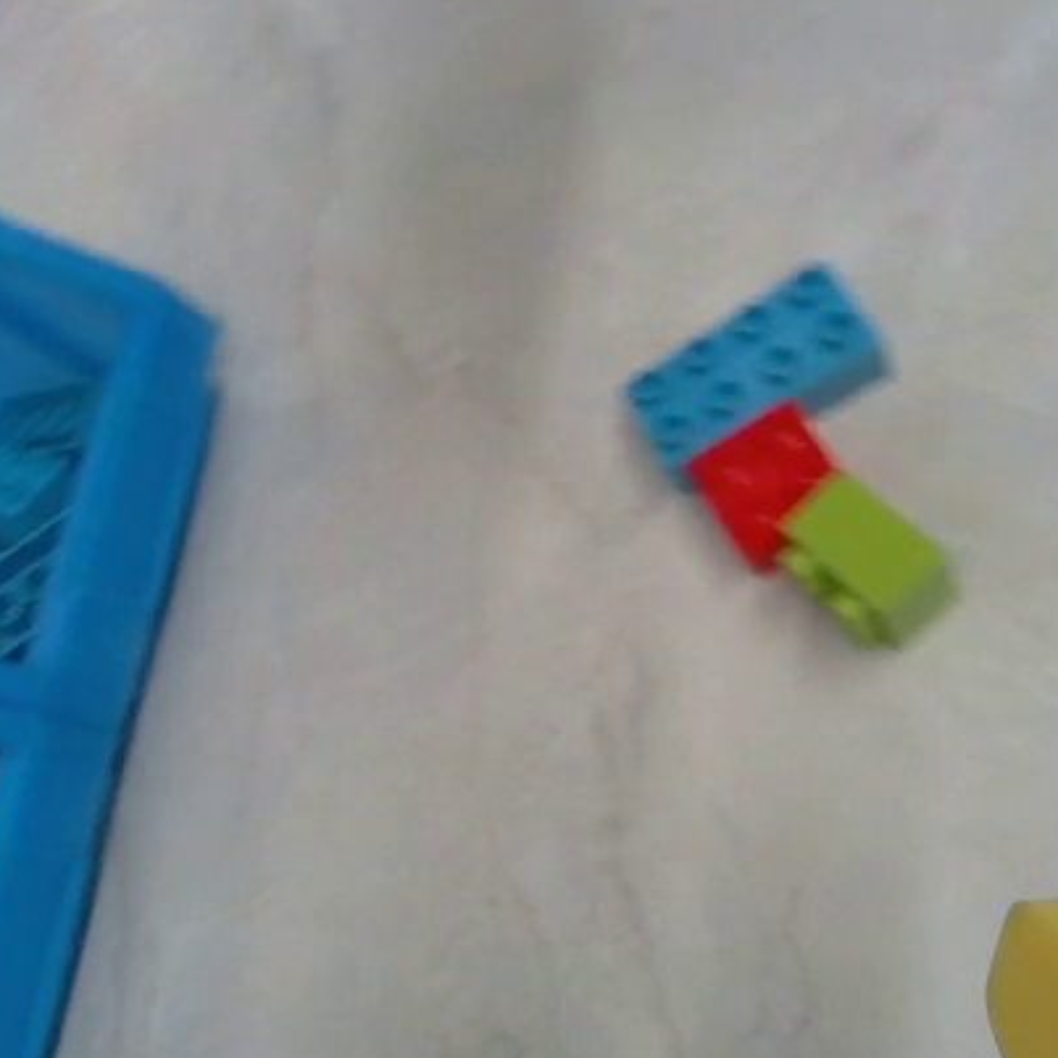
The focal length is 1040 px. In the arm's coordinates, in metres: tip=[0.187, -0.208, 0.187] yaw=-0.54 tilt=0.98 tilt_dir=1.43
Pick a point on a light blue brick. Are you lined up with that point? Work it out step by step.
Light blue brick: pixel (759, 369)
Spot straight below the gripper: (860, 994)
Error right in the image ≈ 0.003 m
Error up in the image ≈ 0.153 m
Image right, in the arm's axes = (cos(yaw), sin(yaw)) = (cos(-0.54), sin(-0.54)) = (0.858, -0.514)
Image up, in the arm's axes = (-sin(yaw), cos(yaw)) = (0.514, 0.858)
Move = error right * image right + error up * image up = 0.003 * (0.858, -0.514) + 0.153 * (0.514, 0.858) = (0.081, 0.130) m
Goal = tip + move = (0.187, -0.208) + (0.081, 0.130) = (0.268, -0.078) m
Distance to move = sqrt(0.081^2 + 0.130^2) = 0.153 m
Lined up (within 0.02 m)? 0.153 >= 0.02, so no
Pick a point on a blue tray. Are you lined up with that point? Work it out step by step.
Blue tray: pixel (88, 727)
Spot straight below the gripper: (860, 994)
Error right in the image ≈ -0.219 m
Error up in the image ≈ 0.085 m
Image right, in the arm's axes = (cos(yaw), sin(yaw)) = (cos(-0.54), sin(-0.54)) = (0.858, -0.514)
Image up, in the arm's axes = (-sin(yaw), cos(yaw)) = (0.514, 0.858)
Move = error right * image right + error up * image up = -0.219 * (0.858, -0.514) + 0.085 * (0.514, 0.858) = (-0.144, 0.185) m
Goal = tip + move = (0.187, -0.208) + (-0.144, 0.185) = (0.043, -0.023) m
Distance to move = sqrt((-0.144)^2 + 0.185^2) = 0.234 m
Lined up (within 0.02 m)? 0.234 >= 0.02, so no
